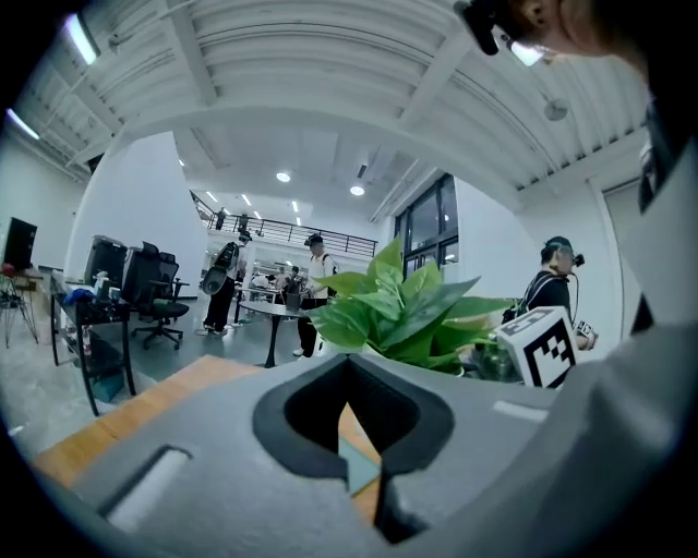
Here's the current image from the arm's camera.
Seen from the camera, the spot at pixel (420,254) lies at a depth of 461 centimetres.
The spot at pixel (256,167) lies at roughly 511 centimetres from the camera.
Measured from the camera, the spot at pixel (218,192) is 607 centimetres away.
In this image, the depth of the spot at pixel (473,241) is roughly 248 centimetres.
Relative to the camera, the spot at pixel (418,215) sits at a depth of 511 centimetres.
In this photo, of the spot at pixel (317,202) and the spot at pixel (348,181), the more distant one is the spot at pixel (317,202).
